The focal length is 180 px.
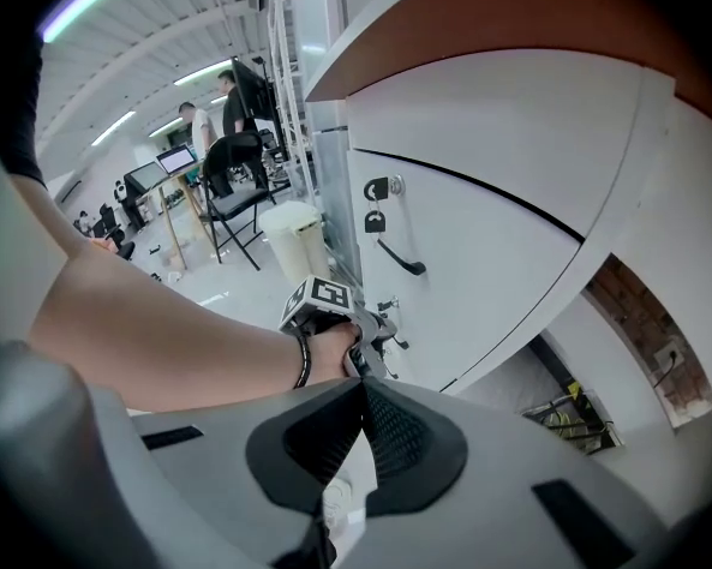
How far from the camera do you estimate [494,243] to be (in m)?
0.094

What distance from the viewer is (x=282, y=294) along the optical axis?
0.929 m

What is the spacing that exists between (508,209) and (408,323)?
20.8cm

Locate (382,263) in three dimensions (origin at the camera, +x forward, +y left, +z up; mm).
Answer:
(282, -41, 33)

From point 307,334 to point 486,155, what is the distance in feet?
0.857

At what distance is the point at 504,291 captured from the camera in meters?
0.096

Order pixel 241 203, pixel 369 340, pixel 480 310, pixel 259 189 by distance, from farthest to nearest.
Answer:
1. pixel 259 189
2. pixel 241 203
3. pixel 369 340
4. pixel 480 310

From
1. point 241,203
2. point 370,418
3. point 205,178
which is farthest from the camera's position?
point 241,203

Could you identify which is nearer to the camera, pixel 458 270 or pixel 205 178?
pixel 458 270

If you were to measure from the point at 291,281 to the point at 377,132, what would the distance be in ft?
2.641

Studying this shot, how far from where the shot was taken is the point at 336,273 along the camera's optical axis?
99.5 centimetres

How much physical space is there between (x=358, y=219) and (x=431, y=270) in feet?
0.624

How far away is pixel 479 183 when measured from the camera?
90 millimetres

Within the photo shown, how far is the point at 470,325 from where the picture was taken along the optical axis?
0.137 m

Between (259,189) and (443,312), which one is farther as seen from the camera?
(259,189)

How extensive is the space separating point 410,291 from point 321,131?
68.0 centimetres

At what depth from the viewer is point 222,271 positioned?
44.27 inches

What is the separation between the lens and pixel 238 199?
97.5 centimetres

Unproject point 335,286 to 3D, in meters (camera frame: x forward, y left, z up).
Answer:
(0.252, 0.029, -0.003)

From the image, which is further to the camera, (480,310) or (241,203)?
(241,203)

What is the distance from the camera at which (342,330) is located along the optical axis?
8.38 inches

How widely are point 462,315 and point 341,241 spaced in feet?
2.482

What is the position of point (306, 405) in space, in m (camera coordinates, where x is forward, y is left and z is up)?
(0.072, 0.022, -0.054)
